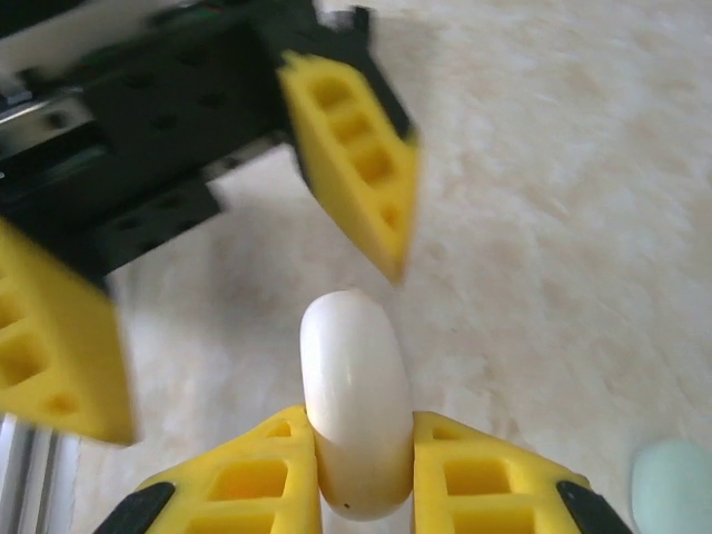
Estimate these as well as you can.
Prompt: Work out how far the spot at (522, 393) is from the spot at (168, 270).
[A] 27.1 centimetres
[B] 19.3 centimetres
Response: [A]

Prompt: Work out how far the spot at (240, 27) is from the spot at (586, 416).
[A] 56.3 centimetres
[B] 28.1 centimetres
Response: [B]

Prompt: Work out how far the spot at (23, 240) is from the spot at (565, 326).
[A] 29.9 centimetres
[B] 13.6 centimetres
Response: [A]

